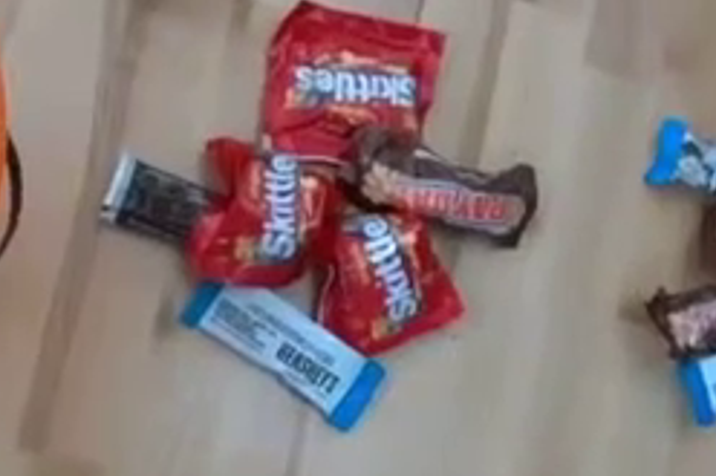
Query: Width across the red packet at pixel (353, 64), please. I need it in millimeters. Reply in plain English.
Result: A gripper closing on the red packet at pixel (353, 64) needs an opening of about 75 millimeters.
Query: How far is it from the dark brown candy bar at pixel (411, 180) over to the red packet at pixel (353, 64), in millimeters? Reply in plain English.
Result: The actual distance between the dark brown candy bar at pixel (411, 180) and the red packet at pixel (353, 64) is close to 61 millimeters.
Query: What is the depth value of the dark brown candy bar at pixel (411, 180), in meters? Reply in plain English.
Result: In camera coordinates, the dark brown candy bar at pixel (411, 180) has a depth of 0.421 meters.
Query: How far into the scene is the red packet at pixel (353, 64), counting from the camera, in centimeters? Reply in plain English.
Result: The red packet at pixel (353, 64) has a depth from the camera of 42.8 centimeters.
